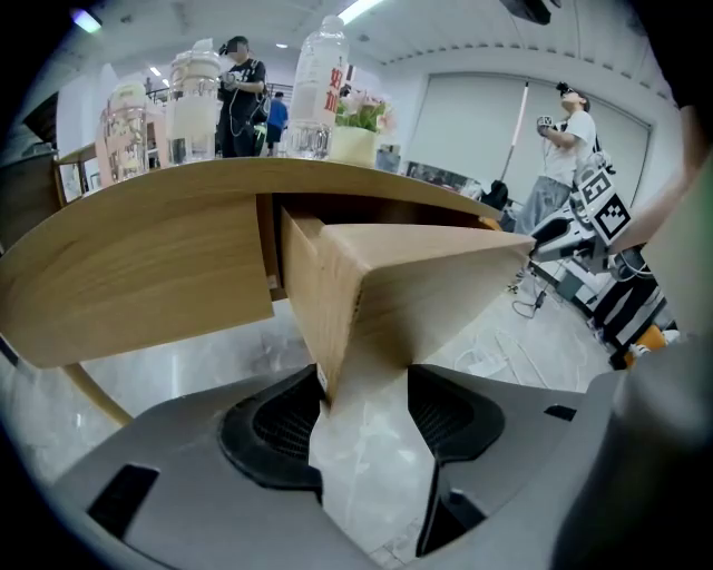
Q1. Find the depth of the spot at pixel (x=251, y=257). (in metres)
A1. 0.11 m from the camera.

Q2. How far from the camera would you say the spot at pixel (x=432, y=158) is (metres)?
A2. Roughly 2.31 m.

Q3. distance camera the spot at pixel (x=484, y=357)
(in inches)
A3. 20 in, roughly.

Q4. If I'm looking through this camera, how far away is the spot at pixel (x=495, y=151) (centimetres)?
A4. Estimated at 160 cm.

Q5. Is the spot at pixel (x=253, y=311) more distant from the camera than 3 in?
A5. yes

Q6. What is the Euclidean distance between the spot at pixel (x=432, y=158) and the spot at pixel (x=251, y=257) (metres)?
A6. Close to 3.29 m.

